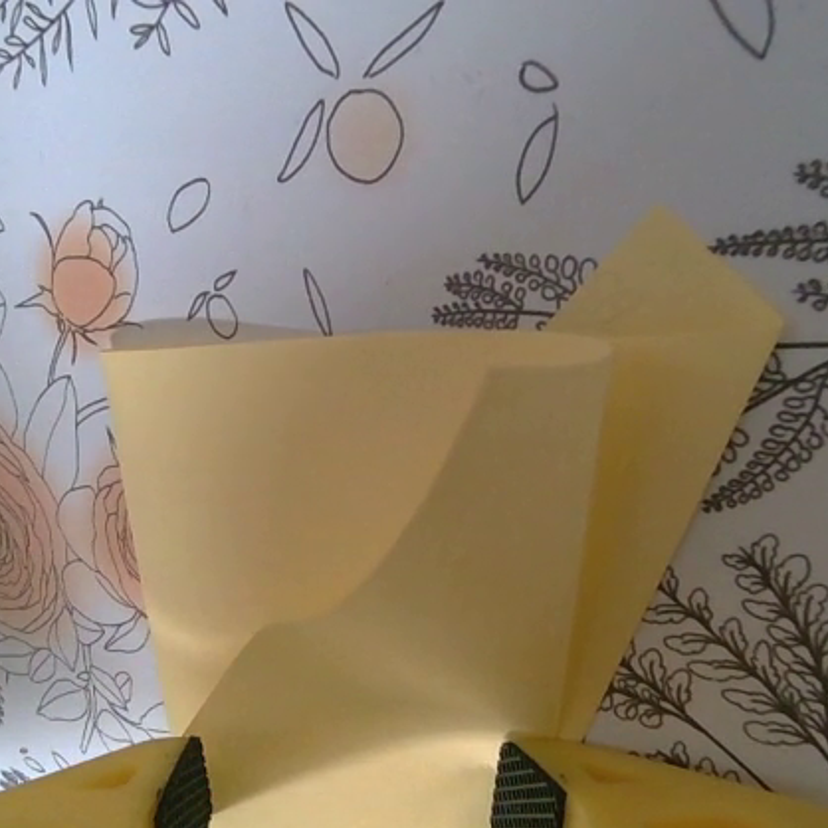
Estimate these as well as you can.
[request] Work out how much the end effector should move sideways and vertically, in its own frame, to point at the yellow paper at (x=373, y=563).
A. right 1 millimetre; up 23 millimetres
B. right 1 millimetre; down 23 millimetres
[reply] A
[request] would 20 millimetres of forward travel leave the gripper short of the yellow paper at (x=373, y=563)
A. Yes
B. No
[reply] B
